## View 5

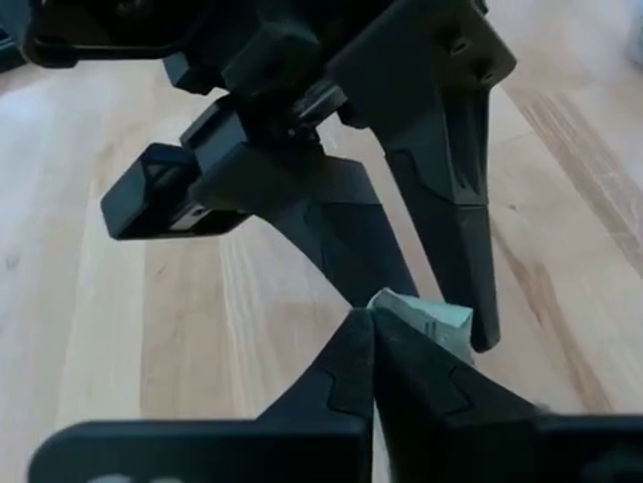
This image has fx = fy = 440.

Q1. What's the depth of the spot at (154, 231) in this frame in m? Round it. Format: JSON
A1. {"value_m": 0.17}

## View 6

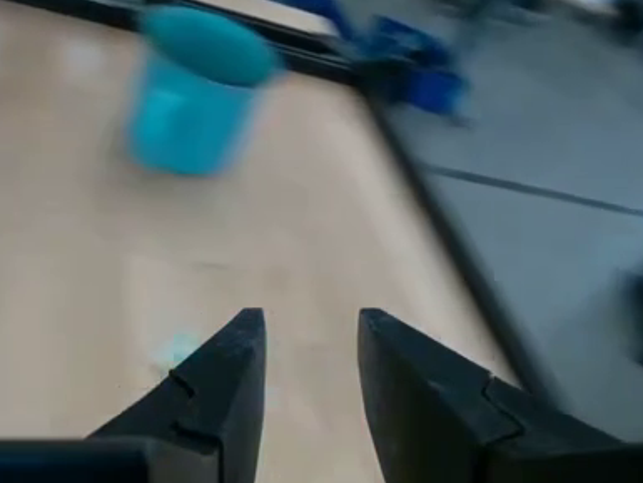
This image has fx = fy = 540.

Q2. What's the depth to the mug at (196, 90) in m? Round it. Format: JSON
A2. {"value_m": 0.37}

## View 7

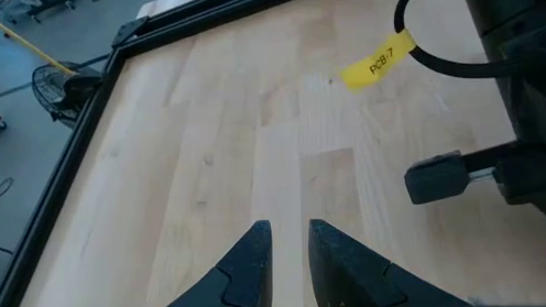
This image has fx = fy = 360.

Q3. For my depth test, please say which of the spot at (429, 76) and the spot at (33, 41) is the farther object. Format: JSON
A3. {"value": "spot at (33, 41)"}

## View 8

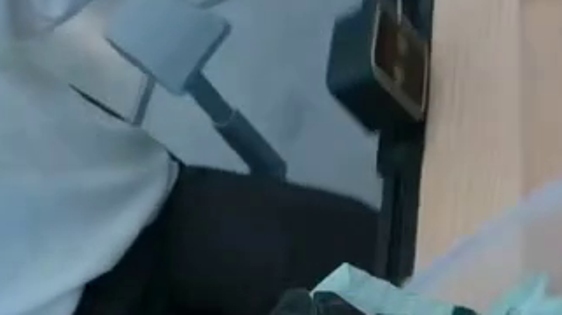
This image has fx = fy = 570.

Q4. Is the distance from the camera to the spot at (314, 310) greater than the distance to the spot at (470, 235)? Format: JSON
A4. {"value": false}

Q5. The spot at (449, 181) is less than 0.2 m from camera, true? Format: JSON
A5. {"value": false}

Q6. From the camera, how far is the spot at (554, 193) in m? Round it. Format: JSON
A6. {"value_m": 0.22}

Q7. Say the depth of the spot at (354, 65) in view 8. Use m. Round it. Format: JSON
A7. {"value_m": 0.25}

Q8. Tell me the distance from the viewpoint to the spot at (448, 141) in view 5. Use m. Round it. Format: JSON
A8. {"value_m": 0.11}

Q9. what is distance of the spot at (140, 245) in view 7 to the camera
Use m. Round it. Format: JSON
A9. {"value_m": 0.34}

